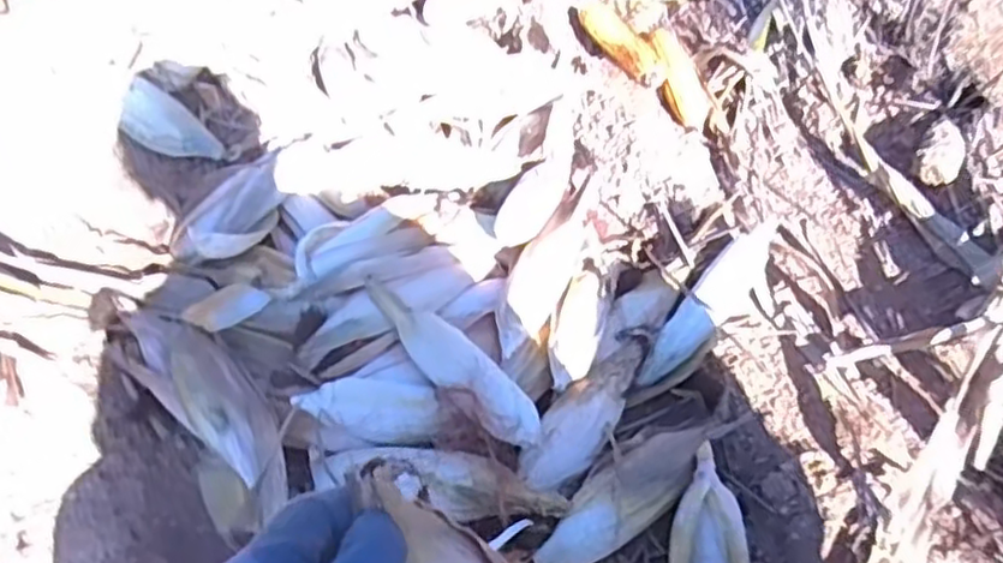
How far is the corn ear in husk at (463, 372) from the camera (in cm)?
81.0
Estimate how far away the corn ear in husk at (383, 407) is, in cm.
78.6
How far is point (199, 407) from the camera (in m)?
0.770
